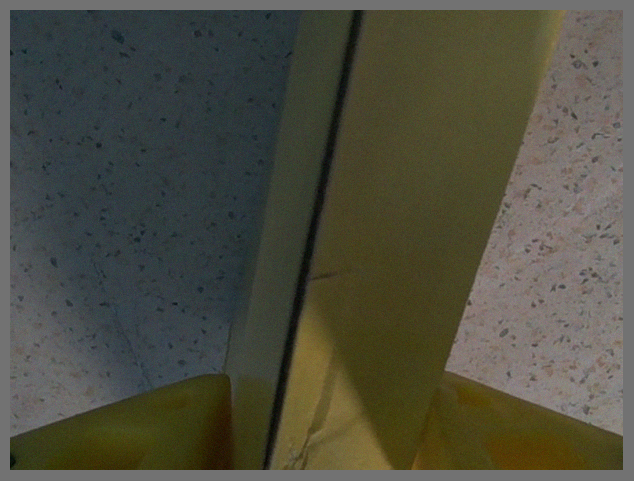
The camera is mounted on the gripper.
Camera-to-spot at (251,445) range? Roughly 76 mm.
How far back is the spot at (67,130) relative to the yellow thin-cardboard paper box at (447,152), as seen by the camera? Roughly 139 mm.
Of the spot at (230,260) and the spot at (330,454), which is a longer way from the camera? The spot at (230,260).
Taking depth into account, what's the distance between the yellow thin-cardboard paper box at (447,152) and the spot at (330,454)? Roughly 43 mm.
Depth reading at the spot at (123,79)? Roughly 193 mm.
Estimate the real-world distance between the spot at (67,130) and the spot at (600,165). Roughly 201 mm.
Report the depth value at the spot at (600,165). Roughly 198 mm.
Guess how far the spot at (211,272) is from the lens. Roughly 217 mm.
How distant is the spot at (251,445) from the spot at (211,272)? Roughly 147 mm.
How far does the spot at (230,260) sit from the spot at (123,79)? Roughly 80 mm.
